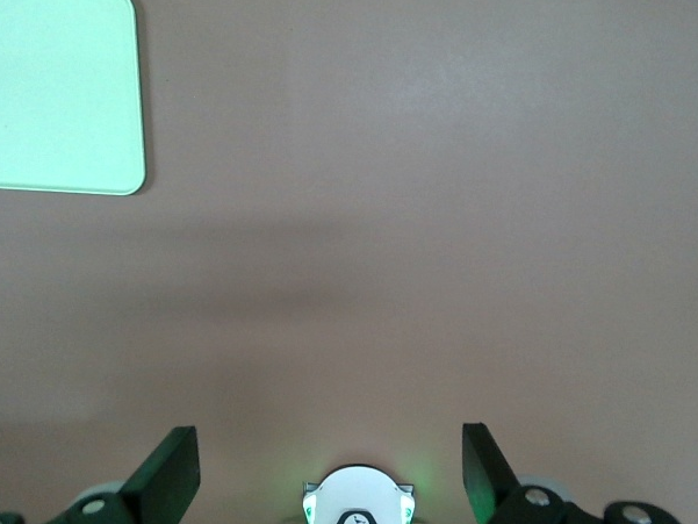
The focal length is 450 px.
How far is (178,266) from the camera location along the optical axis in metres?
0.667

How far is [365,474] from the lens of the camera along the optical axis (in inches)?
28.77

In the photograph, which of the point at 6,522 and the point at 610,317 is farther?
the point at 610,317

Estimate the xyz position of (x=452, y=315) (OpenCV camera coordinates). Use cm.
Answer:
(15.4, 8.0, 66.6)

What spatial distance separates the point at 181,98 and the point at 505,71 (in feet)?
1.404

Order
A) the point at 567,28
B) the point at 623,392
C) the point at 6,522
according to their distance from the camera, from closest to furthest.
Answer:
the point at 6,522 → the point at 567,28 → the point at 623,392

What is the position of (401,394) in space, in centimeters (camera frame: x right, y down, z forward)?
(8.3, 20.9, 70.4)

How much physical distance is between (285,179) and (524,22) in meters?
0.368

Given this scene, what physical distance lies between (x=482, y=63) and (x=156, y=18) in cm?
42.3

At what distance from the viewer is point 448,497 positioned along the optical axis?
75.1 cm

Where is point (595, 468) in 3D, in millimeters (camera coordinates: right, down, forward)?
(407, 342, 722)

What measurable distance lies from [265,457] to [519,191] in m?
0.581

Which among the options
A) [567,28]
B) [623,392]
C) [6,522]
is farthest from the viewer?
[623,392]

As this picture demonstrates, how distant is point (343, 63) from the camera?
1.915ft

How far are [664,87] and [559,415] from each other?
0.494 m

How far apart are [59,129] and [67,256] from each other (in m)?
0.181

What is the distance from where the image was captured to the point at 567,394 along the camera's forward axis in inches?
27.17

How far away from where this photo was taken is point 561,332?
0.665 m

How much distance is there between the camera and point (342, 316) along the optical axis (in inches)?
26.57

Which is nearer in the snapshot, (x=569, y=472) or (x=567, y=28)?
(x=567, y=28)

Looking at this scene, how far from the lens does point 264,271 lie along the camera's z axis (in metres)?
0.663

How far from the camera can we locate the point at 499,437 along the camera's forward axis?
0.716 m
